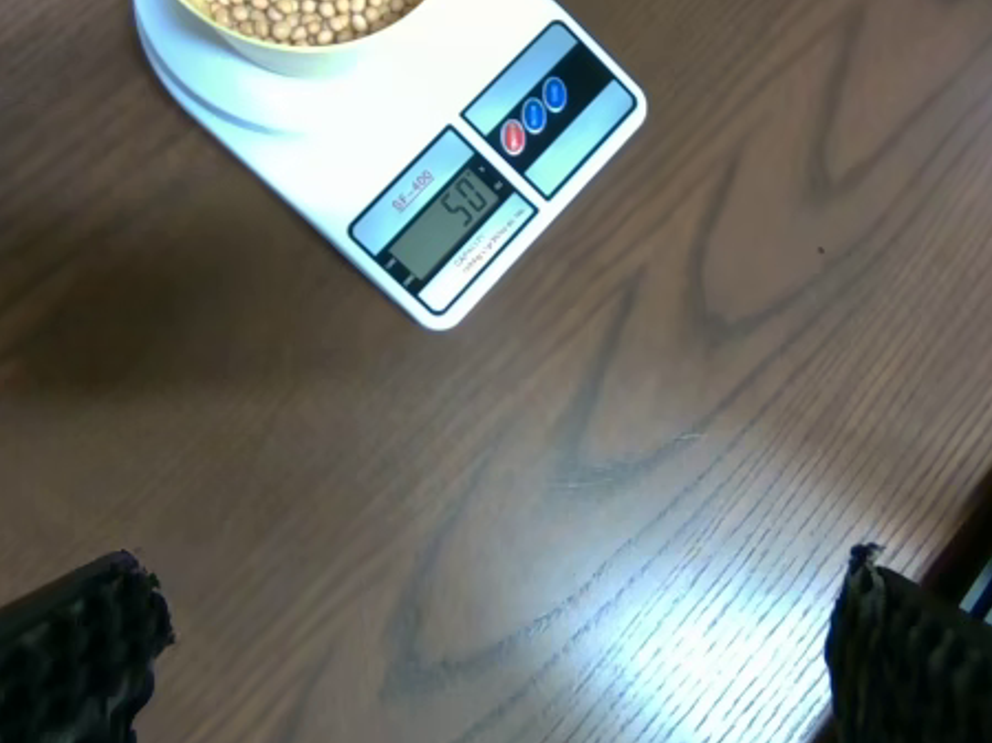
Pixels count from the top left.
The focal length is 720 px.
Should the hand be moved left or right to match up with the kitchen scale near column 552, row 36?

right

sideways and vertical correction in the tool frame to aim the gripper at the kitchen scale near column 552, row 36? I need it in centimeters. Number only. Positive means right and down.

[2.2, -5.8]

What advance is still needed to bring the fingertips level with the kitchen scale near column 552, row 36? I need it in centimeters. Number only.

28.9

